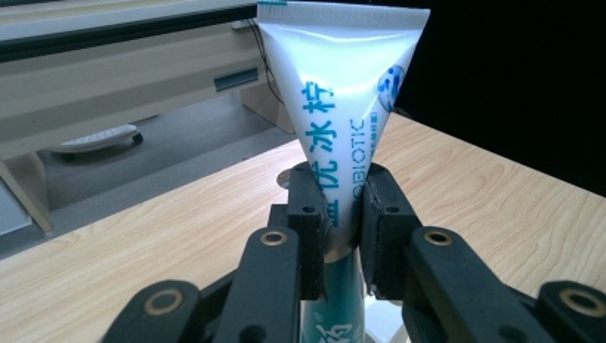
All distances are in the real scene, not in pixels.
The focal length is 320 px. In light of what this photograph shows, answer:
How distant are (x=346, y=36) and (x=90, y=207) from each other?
164.7 centimetres

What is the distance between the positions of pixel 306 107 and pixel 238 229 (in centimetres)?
29.4

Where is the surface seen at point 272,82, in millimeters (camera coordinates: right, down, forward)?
(-155, -460, 1649)

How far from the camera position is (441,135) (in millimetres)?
504

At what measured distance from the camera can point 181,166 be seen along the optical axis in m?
1.646

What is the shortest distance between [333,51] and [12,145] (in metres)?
1.455

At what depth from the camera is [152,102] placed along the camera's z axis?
1330 millimetres

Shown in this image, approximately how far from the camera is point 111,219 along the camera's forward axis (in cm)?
38.5

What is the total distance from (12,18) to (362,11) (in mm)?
1222

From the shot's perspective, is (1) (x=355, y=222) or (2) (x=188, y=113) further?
(2) (x=188, y=113)

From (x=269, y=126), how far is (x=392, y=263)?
1.905m

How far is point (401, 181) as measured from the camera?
16.29 inches

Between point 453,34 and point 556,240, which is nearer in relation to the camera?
point 556,240

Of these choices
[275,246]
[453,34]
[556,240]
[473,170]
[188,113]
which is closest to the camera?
[275,246]

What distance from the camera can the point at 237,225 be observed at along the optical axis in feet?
1.197

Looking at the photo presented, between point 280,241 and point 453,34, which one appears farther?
point 453,34

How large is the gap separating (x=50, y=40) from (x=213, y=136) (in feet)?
3.598

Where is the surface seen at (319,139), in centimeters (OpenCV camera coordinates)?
(0.5, -0.9, 8.7)

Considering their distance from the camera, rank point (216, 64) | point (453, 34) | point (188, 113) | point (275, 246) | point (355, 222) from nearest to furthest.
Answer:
point (275, 246)
point (355, 222)
point (453, 34)
point (216, 64)
point (188, 113)

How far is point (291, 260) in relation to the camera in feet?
0.211

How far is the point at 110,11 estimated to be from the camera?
950 mm

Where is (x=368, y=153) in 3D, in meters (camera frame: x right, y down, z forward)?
(0.018, -0.005, 0.088)

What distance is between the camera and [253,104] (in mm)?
2100
